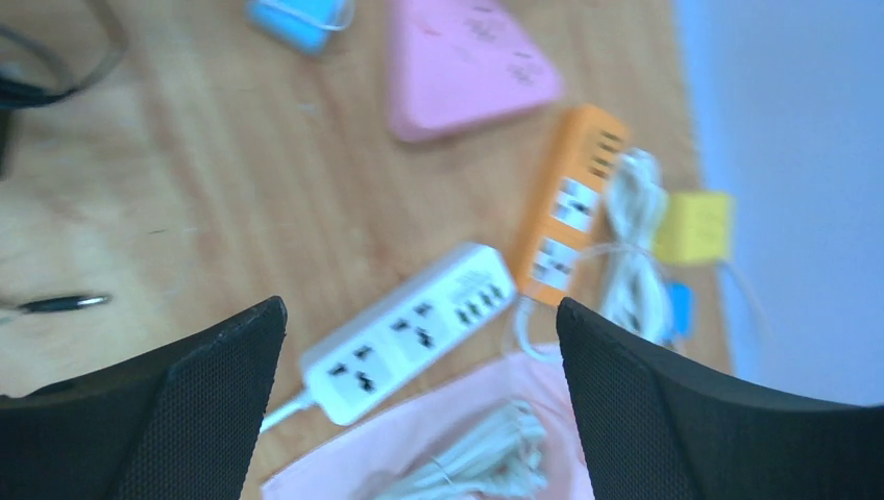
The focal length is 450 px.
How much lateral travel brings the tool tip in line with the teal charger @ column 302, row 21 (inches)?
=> Maybe 2.9 inches to the left.
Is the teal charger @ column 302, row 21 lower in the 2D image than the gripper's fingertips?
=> No.
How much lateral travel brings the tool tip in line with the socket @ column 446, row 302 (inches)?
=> Maybe 0.5 inches to the right.
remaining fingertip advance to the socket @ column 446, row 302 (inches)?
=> 3.7 inches more.
